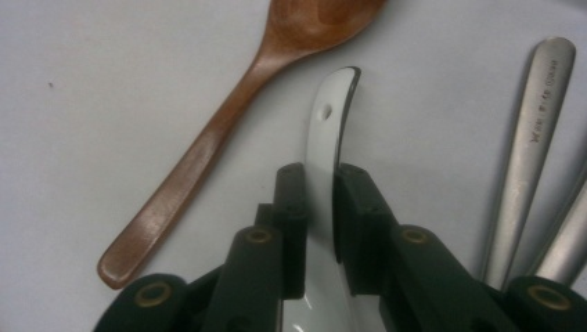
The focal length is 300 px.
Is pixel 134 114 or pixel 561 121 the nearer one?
pixel 561 121

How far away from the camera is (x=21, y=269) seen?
137 millimetres

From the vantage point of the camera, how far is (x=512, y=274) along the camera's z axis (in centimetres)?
9.9

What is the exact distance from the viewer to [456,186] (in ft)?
0.35

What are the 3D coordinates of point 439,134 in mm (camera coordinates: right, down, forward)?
(54, -12, 111)

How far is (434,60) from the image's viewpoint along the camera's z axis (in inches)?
4.45

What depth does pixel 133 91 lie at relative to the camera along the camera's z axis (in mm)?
134

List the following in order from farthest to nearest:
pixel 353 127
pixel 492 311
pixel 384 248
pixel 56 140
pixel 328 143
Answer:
pixel 56 140
pixel 353 127
pixel 328 143
pixel 384 248
pixel 492 311

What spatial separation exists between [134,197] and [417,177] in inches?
4.58

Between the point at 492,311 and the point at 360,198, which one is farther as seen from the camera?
the point at 360,198

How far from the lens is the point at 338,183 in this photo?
8.6cm

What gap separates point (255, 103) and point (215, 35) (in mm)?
36

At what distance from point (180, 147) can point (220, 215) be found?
3.4 centimetres

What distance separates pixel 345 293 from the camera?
0.275 ft

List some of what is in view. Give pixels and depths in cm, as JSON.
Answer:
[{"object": "white ceramic spoon", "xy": [330, 139], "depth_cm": 9.5}]

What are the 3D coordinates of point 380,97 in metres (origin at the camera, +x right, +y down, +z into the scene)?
(0.033, -0.026, 0.115)

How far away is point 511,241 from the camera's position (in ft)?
0.33

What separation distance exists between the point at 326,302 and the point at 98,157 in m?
0.12
